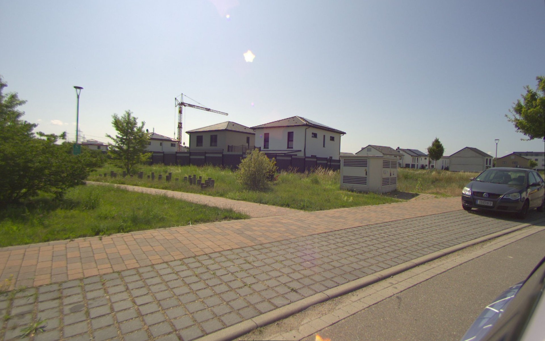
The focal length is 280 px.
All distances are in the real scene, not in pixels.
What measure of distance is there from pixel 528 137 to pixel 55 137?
17440 millimetres

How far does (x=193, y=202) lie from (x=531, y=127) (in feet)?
47.6

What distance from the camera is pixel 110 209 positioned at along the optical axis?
6494 mm

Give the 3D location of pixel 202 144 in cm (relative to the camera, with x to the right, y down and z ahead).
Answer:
(-1157, -381, 4919)

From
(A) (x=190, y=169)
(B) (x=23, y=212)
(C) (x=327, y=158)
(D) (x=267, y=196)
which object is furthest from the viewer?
(C) (x=327, y=158)

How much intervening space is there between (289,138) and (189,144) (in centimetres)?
2163

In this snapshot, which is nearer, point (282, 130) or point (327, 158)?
point (327, 158)

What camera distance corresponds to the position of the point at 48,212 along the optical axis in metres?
6.29

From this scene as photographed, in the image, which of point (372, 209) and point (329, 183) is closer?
point (372, 209)

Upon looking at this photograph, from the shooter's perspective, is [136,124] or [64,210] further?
[136,124]

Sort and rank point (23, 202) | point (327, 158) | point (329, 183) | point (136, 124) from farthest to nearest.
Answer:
1. point (327, 158)
2. point (136, 124)
3. point (329, 183)
4. point (23, 202)

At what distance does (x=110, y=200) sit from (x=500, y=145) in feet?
160

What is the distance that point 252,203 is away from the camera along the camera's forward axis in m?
9.32

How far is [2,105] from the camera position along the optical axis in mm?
12281

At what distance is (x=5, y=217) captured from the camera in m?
5.75

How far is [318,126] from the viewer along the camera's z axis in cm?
3842

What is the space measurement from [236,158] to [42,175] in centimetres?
1748

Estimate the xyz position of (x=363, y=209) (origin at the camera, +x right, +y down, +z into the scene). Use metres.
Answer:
(2.93, 1.24, 8.70)

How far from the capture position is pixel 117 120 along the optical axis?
22.3 m

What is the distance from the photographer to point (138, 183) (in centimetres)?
1433

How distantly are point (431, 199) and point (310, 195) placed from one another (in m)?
5.01

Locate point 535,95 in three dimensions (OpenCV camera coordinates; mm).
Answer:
(11285, -2923, 11920)

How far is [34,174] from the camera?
676cm
